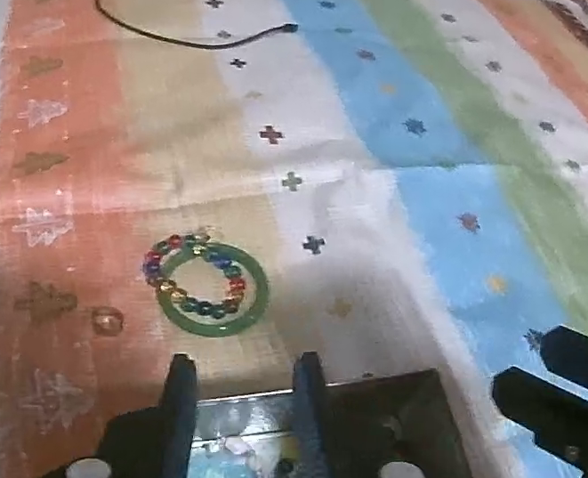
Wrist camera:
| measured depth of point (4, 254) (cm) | 32.9 |
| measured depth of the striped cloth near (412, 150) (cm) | 47.6 |
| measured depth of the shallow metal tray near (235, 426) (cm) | 27.6 |
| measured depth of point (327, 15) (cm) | 60.9 |
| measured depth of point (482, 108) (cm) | 55.4 |
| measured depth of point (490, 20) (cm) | 71.5 |
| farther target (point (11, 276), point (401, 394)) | point (11, 276) |
